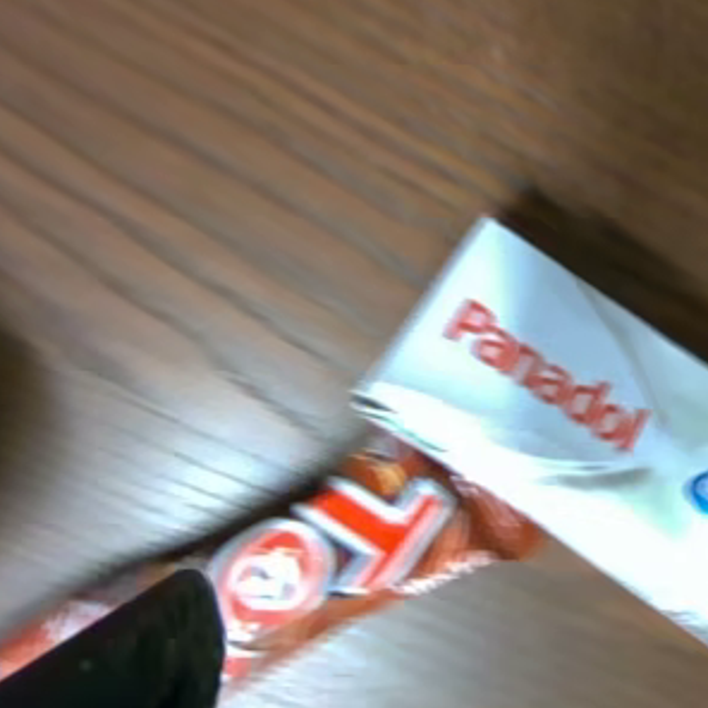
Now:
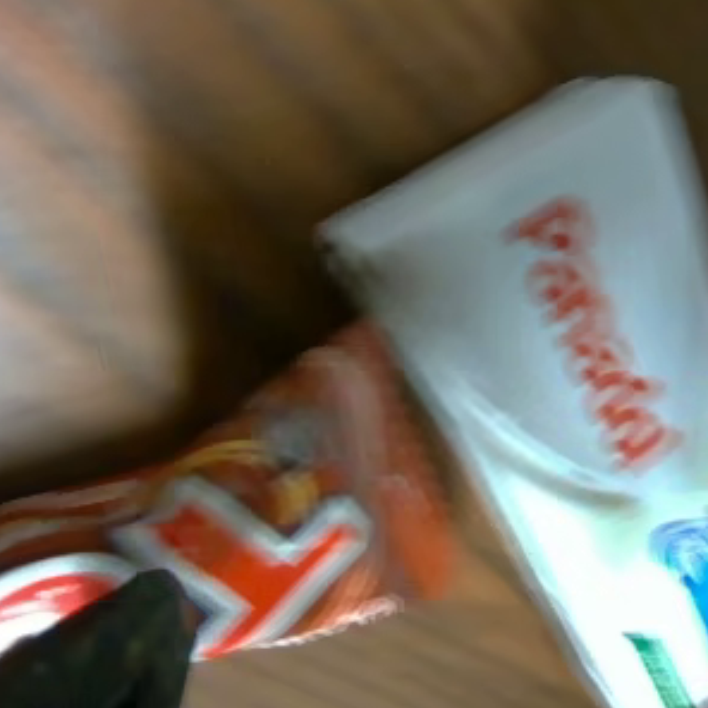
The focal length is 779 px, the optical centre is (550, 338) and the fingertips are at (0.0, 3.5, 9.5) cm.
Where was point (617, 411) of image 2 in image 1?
[586, 414]
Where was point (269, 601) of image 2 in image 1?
[391, 548]
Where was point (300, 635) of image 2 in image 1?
[424, 577]
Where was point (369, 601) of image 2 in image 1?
[465, 553]
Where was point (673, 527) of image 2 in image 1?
[701, 480]
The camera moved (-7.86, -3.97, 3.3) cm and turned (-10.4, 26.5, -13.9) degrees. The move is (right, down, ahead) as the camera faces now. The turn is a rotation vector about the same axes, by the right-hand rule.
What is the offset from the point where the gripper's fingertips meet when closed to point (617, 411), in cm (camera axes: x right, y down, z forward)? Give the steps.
Match in image 1: (586, 414)
Lens distortion: small
Without the rotation = (586, 414) rotated by (10.4, -26.5, 13.9) degrees = (205, 231)
Shift in x = 205 - 617 = -412 px
Pixels from centre = 205 - 550 = -345 px
Depth = (focal length × move right - pixels from centre × move ahead) / shift = (779 × (-7.86) - (-345) × 3.3) / (-412) = (-6122.94 - (-1138.5)) / (-412) = -4984.44 / (-412) = 12.1 cm
Right of the camera = (x - centre x) × depth / focal length = (617 - 550) × 12.1 / 779 = 1.0 cm
Down from the camera = (y - centre y) × depth / focal length = (411 - 338) × 12.1 / 779 = 1.1 cm
From the fingertips = (right, down, depth) - fingertips = (1.0, 1.1, 12.1) - (0.0, 3.5, 9.5) = (1.0, -2.4, 2.6) cm
Is that point where the fingertips would close? no
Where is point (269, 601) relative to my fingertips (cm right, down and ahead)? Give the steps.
Match in image 1: (391, 548)
Lens distortion: small
Without the rotation = (391, 548) rotated by (10.4, -26.5, 13.9) degrees = (-87, 330)
Shift in x = -87 - 269 = -356 px
Pixels from centre = -87 - 550 = -637 px
Depth = (focal length × move right - pixels from centre × move ahead) / shift = (779 × (-7.86) - (-637) × 3.3) / (-356) = (-6122.94 - (-2102.1)) / (-356) = -4020.84 / (-356) = 11.3 cm
Right of the camera = (x - centre x) × depth / focal length = (269 - 550) × 11.3 / 779 = -4.1 cm
Down from the camera = (y - centre y) × depth / focal length = (601 - 338) × 11.3 / 779 = 3.8 cm
From the fingertips = (right, down, depth) - fingertips = (-4.1, 3.8, 11.3) - (0.0, 3.5, 9.5) = (-4.1, 0.3, 1.8) cm
Is that point where the fingertips would close? maybe
